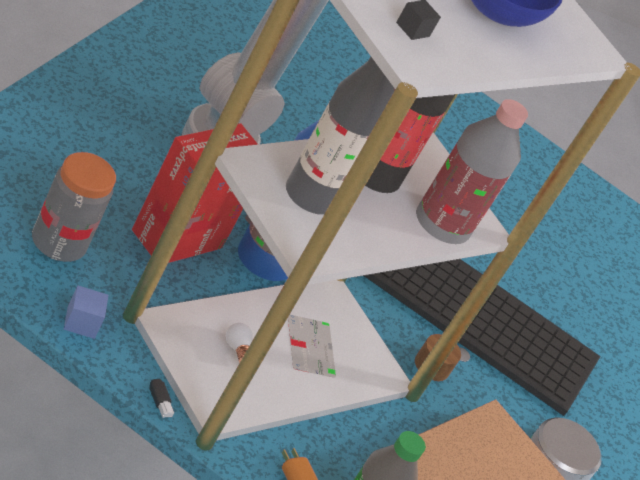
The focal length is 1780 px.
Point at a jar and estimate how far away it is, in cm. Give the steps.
Pixel: (74, 206)
Opposite edges: (52, 258), (96, 155)
Size in pixels = √((96 - 52)² + (258 - 155)²) = 112 px
Actual size ≈ 13.1 cm
Distance from the camera = focal length · actual size / size in pixels = 1780 · 13.1 / 112 = 208.2 cm
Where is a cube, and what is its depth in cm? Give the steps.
Pixel: (86, 312)
Opposite edges: (79, 333), (93, 290)
Size in pixels = √((93 - 79)² + (333 - 290)²) = 45 px
Actual size ≈ 5.0 cm
Distance from the camera = focal length · actual size / size in pixels = 1780 · 5.0 / 45 = 197.8 cm
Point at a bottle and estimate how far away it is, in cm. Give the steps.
Pixel: (473, 175)
Opposite edges: (450, 153), (502, 186)
Size in pixels = √((502 - 450)² + (186 - 153)²) = 62 px
Actual size ≈ 6.3 cm
Distance from the camera = focal length · actual size / size in pixels = 1780 · 6.3 / 62 = 180.9 cm
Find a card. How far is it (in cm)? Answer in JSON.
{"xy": [311, 346], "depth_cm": 209.1}
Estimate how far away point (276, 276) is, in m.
2.158
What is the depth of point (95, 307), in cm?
196.1
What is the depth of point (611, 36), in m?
4.524
